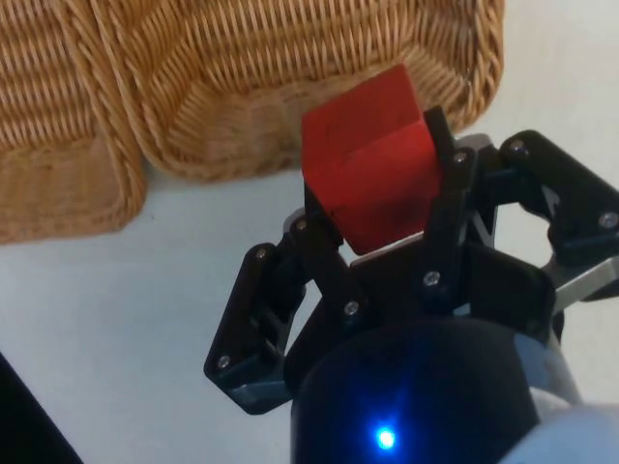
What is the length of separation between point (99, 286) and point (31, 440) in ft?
0.775

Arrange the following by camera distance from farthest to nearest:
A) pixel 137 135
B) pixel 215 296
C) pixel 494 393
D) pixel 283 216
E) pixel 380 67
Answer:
pixel 215 296 > pixel 283 216 > pixel 380 67 > pixel 137 135 > pixel 494 393

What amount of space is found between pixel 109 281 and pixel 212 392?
5.94 inches

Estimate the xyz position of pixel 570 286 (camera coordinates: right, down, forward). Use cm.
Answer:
(6.5, 1.1, 14.8)

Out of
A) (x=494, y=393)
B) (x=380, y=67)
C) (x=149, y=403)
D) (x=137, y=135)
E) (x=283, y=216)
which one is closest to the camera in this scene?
(x=494, y=393)

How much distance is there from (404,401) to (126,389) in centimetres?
47.9

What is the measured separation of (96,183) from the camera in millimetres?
358

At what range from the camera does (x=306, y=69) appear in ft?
1.129

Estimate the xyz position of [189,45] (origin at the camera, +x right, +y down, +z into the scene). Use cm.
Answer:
(-7.0, -11.2, 33.7)

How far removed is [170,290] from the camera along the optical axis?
46.3 cm

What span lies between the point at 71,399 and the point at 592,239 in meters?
0.518

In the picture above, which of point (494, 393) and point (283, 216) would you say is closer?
point (494, 393)

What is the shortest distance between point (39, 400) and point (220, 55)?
0.387m

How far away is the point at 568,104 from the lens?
1.193 feet

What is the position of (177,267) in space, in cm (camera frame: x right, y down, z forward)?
(-10.2, 1.9, 44.8)

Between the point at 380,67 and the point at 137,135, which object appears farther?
the point at 380,67

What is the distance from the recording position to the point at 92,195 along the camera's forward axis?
1.159 feet

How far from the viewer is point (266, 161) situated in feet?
1.069

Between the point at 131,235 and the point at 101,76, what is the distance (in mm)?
157

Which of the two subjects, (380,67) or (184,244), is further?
(184,244)

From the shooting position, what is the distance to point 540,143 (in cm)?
17.8

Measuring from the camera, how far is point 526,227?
1.383ft

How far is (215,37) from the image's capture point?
1.095ft
